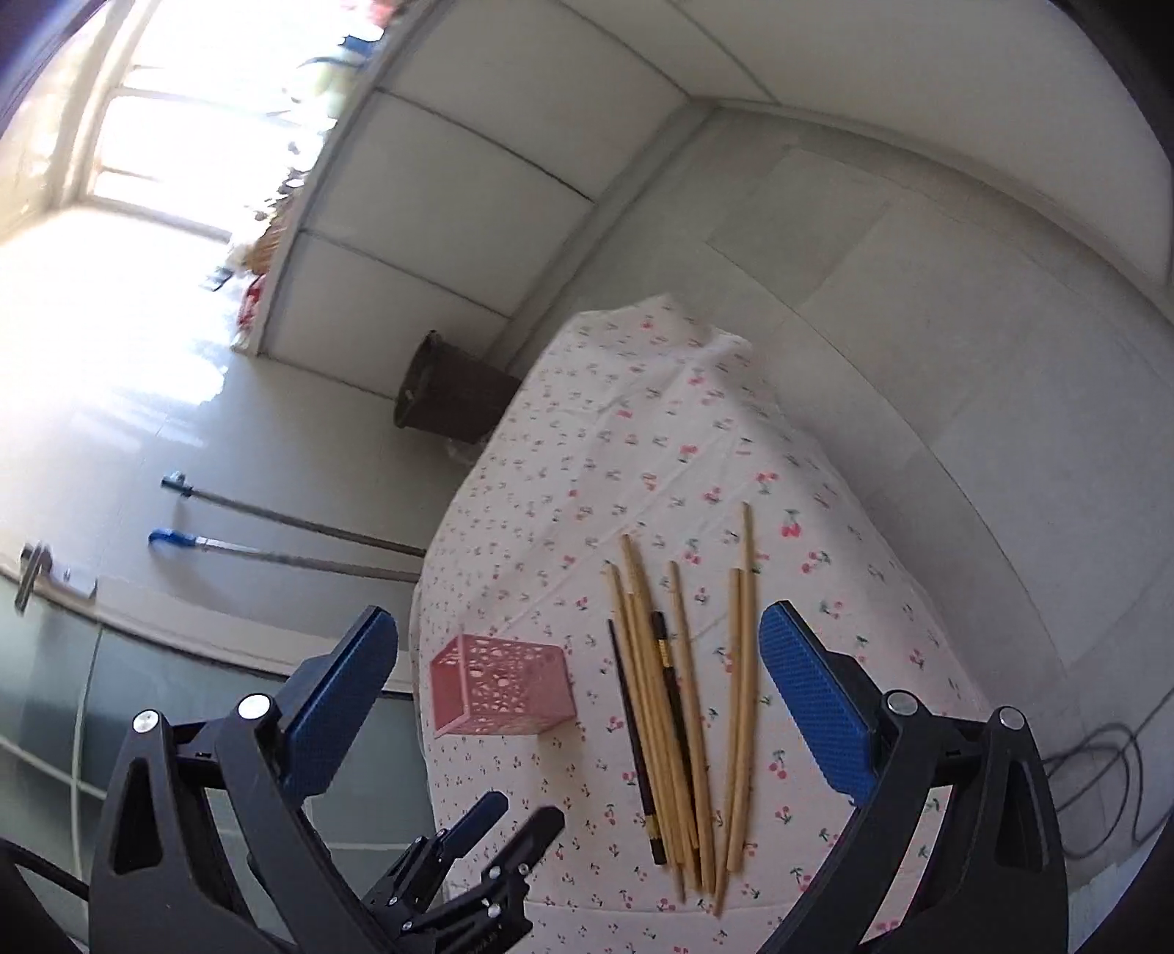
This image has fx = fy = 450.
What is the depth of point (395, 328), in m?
1.123
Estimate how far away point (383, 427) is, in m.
1.193
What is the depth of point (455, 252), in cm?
101.4
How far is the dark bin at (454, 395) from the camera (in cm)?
112.5
